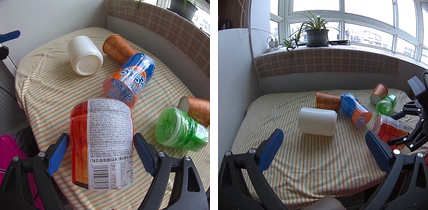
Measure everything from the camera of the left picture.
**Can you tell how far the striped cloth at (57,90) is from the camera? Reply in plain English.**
The striped cloth at (57,90) is at a depth of 0.205 m.

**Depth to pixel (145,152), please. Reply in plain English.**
The depth of pixel (145,152) is 0.077 m.

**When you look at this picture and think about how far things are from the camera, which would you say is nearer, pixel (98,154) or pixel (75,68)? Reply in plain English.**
Checking pixel (98,154) against pixel (75,68), the one with less depth is pixel (98,154).

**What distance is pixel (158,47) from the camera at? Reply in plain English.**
Relative to the camera, pixel (158,47) sits at a depth of 0.332 m.

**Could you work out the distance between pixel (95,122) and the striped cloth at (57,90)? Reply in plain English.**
Straight-line distance, pixel (95,122) to the striped cloth at (57,90): 0.156 m.

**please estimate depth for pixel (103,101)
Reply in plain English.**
From the viewpoint of this photo, pixel (103,101) is 0.102 m away.

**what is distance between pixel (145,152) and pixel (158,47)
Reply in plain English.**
Measured in 3D, the distance from pixel (145,152) to pixel (158,47) is 0.435 m.

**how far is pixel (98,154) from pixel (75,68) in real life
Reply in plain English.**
In the real scene, pixel (75,68) and pixel (98,154) are separated by 0.176 m, point to point.

